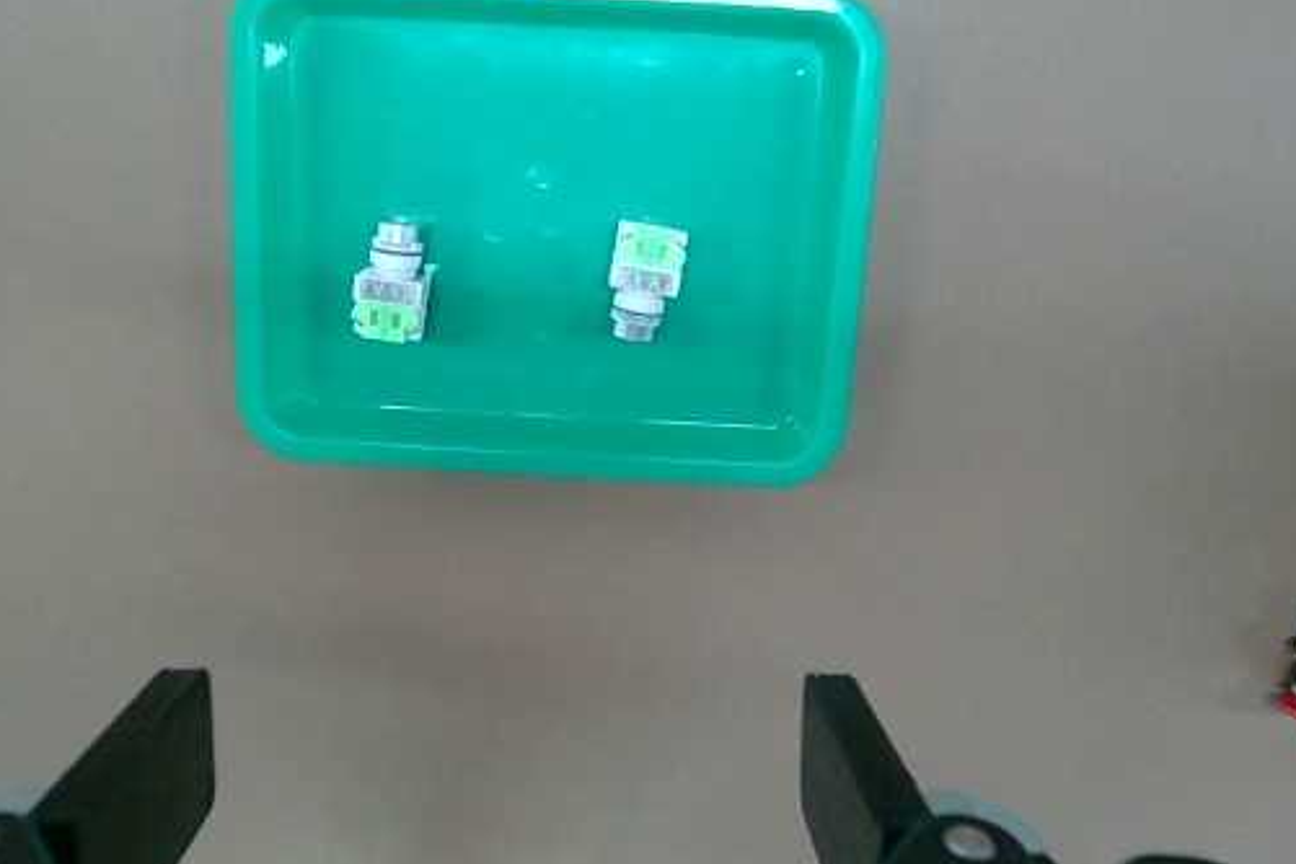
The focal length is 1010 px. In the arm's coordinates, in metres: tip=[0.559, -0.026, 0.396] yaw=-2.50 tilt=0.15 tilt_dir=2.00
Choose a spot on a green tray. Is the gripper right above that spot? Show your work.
Green tray: at (518, 112)
Going straight down, the gripper lands at: (578, 258)
Gap right in the image ≈ -0.030 m
Gap up in the image ≈ 0.080 m
Image right, in the arm's axes = (cos(yaw), sin(yaw)) = (cos(-2.50), sin(-2.50)) = (-0.801, -0.598)
Image up, in the arm's axes = (-sin(yaw), cos(yaw)) = (0.598, -0.801)
Move = gap right · image right + gap up · image up = -0.030 · (-0.801, -0.598) + 0.080 · (0.598, -0.801) = (0.072, -0.046) m
Target = tip + move = (0.559, -0.026) + (0.072, -0.046) = (0.631, -0.072) m
Length of the move = √(0.072² + (-0.046)²) = 0.085 m
Lined up (within 0.02 m)? 0.085 ≥ 0.02, so no
